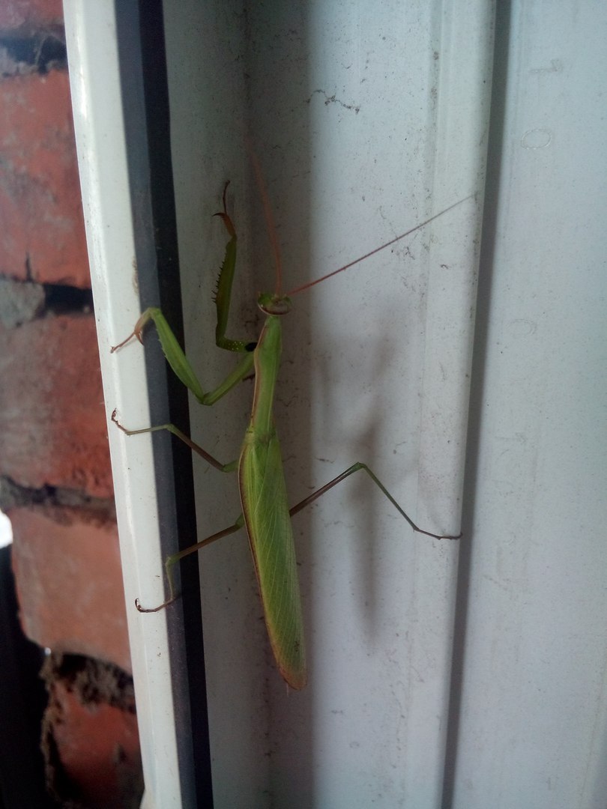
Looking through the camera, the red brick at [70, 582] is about 0.259m away.
